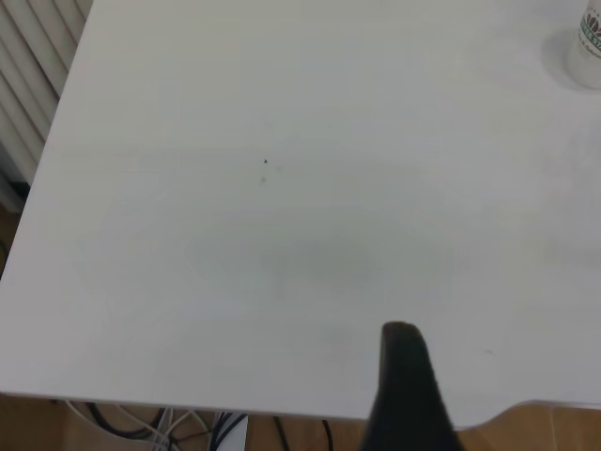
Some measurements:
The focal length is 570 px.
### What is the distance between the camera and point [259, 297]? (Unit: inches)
20.4in or so.

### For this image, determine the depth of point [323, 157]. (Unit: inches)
22.9in.

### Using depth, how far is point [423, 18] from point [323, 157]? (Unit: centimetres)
That's roughly 21.9cm.

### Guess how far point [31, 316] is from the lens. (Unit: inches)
That's 20.3in.

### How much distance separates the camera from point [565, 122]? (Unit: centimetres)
It's roughly 59.1cm from the lens.

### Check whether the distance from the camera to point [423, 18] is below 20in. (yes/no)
no

